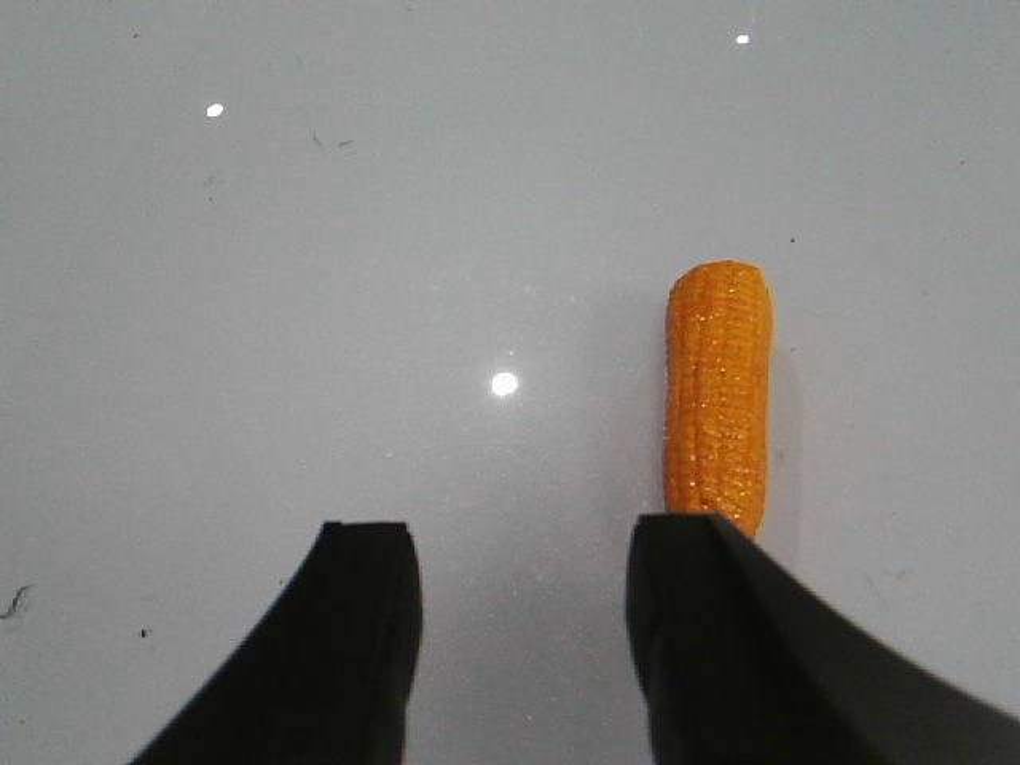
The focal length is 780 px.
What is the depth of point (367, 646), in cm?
8.6
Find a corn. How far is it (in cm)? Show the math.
Pixel: (721, 303)
Endpoints: (668, 397), (765, 399)
Apparent size = sqrt((765 - 668)^2 + (399 - 397)^2) = 97 px
True size: about 3.7 cm
Distance = focal length * true size / apparent size = 780 * 3.7 / 97 = 29.8 cm
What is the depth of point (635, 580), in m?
0.110
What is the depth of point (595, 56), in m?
0.492
